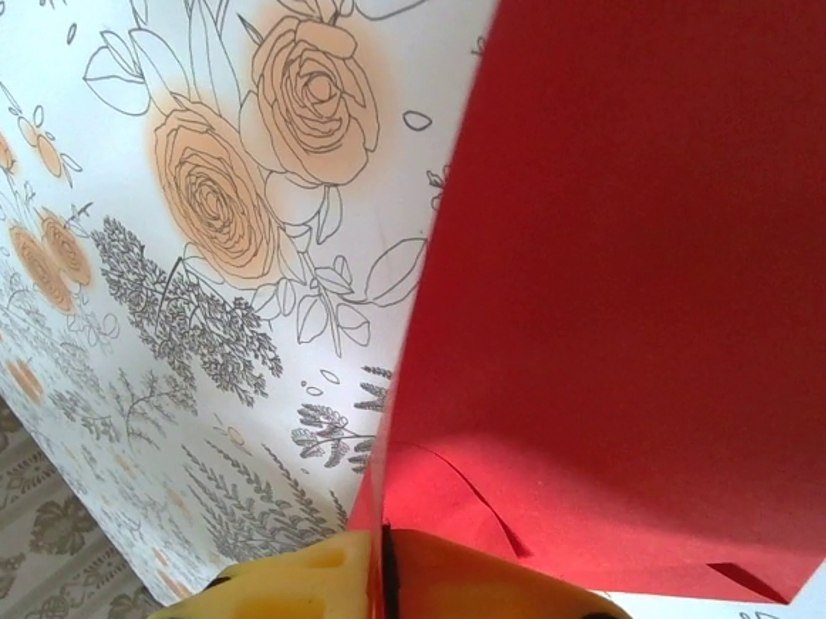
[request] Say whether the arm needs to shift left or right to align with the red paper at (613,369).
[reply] It's right for the red paper at (613,369).
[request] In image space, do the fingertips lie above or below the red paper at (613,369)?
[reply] In the camera image, the fingertips are below the red paper at (613,369).
